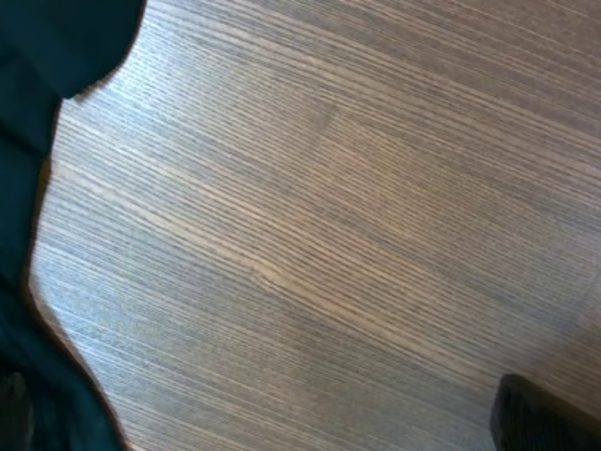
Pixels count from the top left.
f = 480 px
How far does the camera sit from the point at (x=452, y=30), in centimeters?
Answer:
23.8 cm
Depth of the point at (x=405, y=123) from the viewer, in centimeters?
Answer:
24.5 cm
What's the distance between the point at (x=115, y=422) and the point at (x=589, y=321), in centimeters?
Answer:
26.8 cm
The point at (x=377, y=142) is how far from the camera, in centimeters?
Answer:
24.6 cm
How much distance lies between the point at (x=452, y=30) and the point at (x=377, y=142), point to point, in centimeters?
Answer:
6.4 cm
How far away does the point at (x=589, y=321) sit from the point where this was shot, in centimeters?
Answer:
26.3 cm
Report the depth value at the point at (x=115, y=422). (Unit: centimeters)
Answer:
27.0 cm
